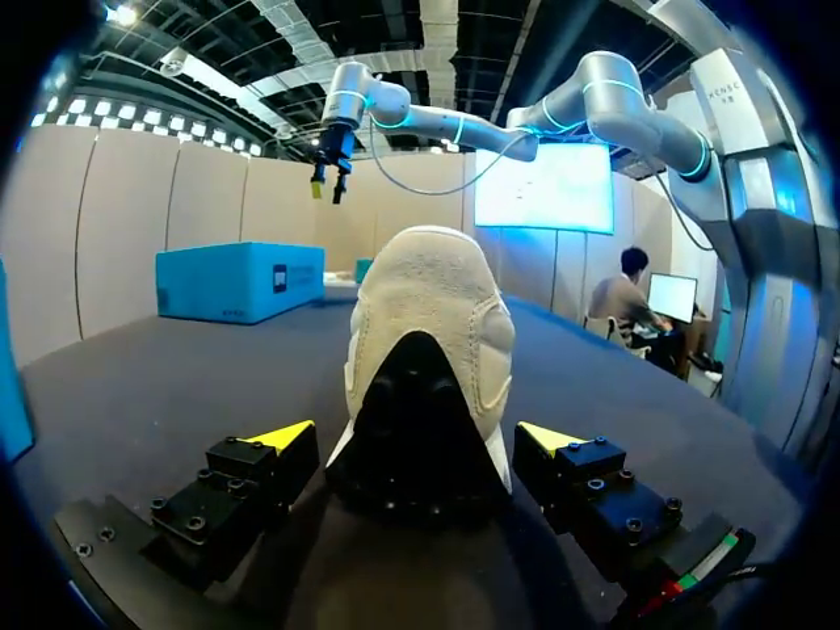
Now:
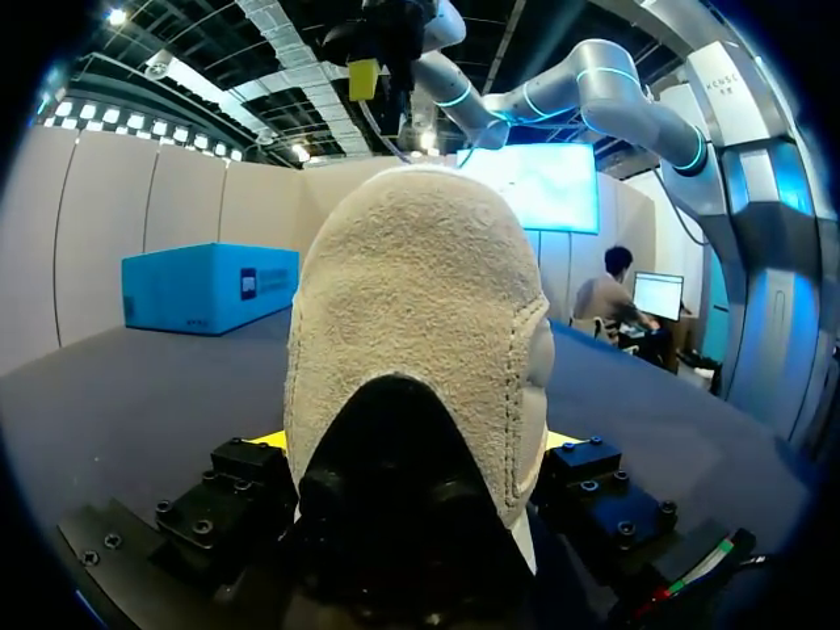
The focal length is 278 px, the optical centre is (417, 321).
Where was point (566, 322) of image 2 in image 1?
[581, 320]
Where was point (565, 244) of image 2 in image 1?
[580, 244]
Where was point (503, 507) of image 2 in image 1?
[476, 420]
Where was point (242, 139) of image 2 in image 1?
[260, 134]
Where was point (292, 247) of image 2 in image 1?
[316, 243]
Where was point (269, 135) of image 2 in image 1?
[288, 130]
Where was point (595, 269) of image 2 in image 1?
[610, 269]
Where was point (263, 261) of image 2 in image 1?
[293, 258]
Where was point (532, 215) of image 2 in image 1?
[549, 216]
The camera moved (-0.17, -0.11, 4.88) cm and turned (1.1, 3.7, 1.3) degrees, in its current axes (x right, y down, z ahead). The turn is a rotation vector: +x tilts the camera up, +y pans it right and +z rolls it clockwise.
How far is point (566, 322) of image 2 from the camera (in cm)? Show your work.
Same point in image 1: (581, 320)
Lens distortion: too large to triangulate
Depth by eye: about 194.1 cm
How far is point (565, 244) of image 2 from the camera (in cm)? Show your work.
Same point in image 1: (580, 244)
Lens distortion: too large to triangulate
Depth by eye: about 185.6 cm
